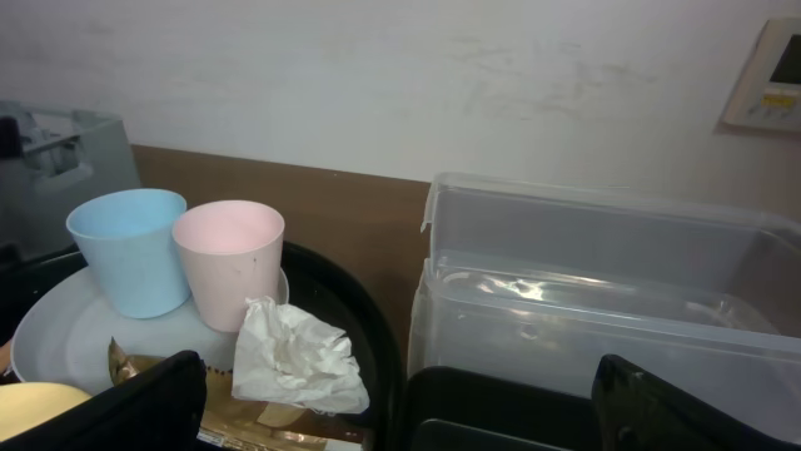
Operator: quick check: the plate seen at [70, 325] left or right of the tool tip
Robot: Left
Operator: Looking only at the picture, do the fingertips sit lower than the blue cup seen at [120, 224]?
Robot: Yes
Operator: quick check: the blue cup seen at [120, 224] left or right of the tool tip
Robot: Left
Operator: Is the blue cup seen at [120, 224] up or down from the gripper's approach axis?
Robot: Down
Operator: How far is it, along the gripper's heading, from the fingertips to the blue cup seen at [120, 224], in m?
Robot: 0.215 m
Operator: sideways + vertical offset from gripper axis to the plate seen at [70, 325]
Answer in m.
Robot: Left: 0.251 m, down: 0.127 m
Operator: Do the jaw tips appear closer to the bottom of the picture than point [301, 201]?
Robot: Yes
